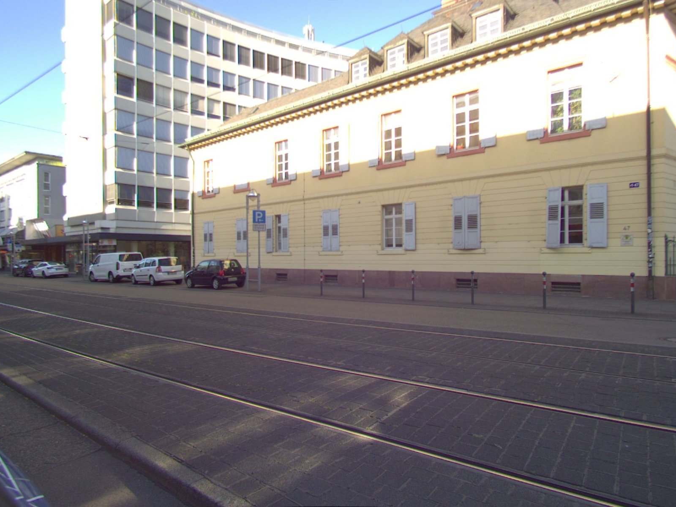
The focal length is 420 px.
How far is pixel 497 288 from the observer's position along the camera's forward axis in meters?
15.8

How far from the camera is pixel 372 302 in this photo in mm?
14300

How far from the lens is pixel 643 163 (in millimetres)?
13055

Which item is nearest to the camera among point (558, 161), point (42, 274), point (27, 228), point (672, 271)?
point (672, 271)

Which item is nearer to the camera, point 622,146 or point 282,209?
point 622,146

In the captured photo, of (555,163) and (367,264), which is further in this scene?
(367,264)

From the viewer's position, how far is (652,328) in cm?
840

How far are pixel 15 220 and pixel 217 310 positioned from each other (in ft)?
193

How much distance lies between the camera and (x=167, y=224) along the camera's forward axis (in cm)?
4068

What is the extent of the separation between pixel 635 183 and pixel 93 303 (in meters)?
17.8

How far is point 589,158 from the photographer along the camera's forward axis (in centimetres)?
1388

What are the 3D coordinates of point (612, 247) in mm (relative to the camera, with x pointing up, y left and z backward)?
(173, -8803, -13569)

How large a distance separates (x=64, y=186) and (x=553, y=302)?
57.0 metres

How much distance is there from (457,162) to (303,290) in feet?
27.8

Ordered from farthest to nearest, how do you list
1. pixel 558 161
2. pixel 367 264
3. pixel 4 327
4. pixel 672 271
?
pixel 367 264 > pixel 558 161 > pixel 672 271 > pixel 4 327

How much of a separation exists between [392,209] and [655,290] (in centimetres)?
992

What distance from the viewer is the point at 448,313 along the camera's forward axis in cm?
1128

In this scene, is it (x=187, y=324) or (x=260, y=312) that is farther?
(x=260, y=312)

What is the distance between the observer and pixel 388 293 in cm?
1666

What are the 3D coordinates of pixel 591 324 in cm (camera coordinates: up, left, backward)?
(-147, -540, -903)

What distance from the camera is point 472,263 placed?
1645cm

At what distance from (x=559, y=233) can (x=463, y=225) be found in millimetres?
3412

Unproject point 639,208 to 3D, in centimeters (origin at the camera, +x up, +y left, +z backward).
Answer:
(136, -933, -1311)
